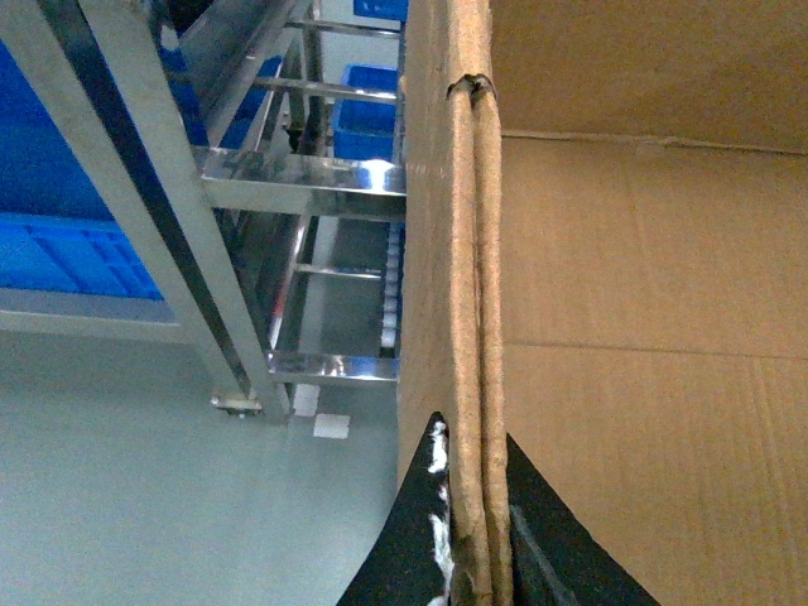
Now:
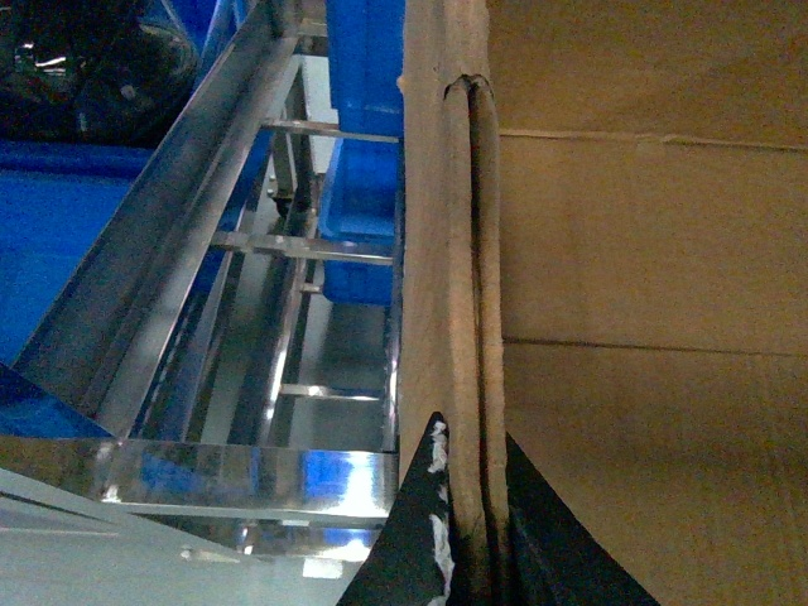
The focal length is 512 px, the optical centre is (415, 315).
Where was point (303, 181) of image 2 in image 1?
[314, 111]
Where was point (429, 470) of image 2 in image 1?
on the gripper
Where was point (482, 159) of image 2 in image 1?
on the gripper
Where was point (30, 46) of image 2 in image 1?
out of view
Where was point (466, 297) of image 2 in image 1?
moved
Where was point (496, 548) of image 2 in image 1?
on the gripper
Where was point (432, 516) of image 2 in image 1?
on the gripper
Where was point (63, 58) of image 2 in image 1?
out of view
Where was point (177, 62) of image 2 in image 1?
out of view
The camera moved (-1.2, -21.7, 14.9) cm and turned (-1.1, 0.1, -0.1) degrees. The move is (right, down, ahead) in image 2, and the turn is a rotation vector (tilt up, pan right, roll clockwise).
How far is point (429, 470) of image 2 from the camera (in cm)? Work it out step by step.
Match in image 1: it moves with the camera, so can't triangulate
Depth by eye ≈ 7.6 cm
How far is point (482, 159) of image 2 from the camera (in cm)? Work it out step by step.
Match in image 1: it moves with the camera, so can't triangulate
Depth by eye ≈ 8.7 cm
